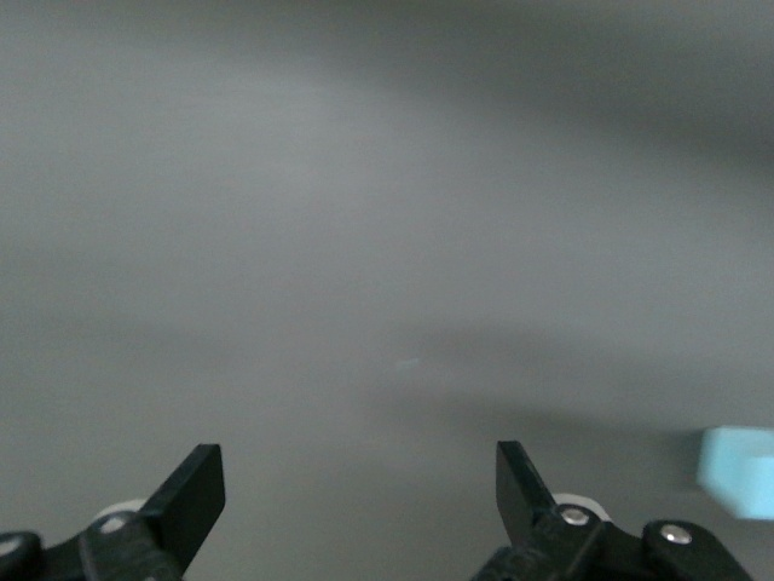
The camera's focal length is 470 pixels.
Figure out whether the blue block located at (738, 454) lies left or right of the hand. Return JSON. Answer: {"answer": "right"}
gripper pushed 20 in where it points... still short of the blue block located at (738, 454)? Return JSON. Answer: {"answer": false}
